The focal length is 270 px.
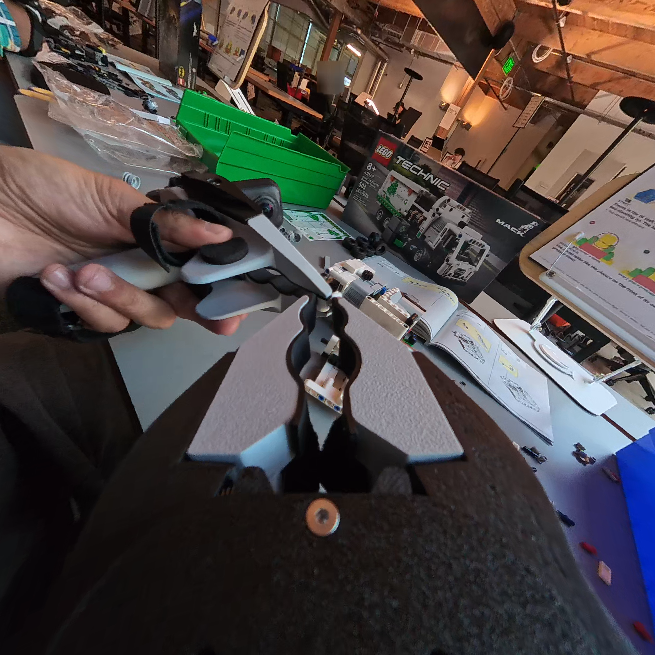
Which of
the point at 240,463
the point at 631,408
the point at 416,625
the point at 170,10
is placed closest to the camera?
the point at 416,625

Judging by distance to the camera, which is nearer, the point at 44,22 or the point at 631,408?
the point at 631,408

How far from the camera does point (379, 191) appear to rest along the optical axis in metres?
0.591

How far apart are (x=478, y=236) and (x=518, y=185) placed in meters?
0.918

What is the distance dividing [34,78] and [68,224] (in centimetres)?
75.0

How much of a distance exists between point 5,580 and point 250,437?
0.189 meters

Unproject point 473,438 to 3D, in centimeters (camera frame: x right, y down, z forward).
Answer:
(3.6, 2.7, 6.7)

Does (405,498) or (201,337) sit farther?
(201,337)

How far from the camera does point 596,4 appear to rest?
3594 millimetres

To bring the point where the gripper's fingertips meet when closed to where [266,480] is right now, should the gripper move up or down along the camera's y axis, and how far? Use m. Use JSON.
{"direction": "down", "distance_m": 0.047}

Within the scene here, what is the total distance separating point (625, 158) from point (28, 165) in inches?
307.43

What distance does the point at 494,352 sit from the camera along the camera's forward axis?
448mm

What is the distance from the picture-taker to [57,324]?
0.149 meters

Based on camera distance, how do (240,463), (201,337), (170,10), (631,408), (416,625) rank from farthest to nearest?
1. (170,10)
2. (631,408)
3. (201,337)
4. (240,463)
5. (416,625)

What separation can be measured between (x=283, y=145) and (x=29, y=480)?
76.1 cm

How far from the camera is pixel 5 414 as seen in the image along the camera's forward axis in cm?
25.0

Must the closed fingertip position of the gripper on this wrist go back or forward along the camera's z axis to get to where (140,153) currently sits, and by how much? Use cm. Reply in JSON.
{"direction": "forward", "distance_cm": 28.6}

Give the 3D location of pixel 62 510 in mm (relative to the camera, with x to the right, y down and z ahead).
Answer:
(-196, 136, 204)

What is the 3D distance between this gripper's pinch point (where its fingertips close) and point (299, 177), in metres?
0.498

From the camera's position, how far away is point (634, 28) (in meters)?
3.740

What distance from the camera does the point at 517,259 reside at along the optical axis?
1223 millimetres

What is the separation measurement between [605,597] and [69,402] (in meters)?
0.526

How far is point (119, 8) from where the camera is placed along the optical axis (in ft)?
11.771

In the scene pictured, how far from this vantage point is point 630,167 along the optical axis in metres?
4.876

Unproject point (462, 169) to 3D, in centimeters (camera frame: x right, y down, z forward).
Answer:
(102.8, -120.4, 208.9)

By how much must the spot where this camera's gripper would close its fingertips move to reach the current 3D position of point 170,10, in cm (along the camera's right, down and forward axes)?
(-57.9, -115.7, 86.2)

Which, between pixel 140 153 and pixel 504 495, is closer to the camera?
pixel 504 495
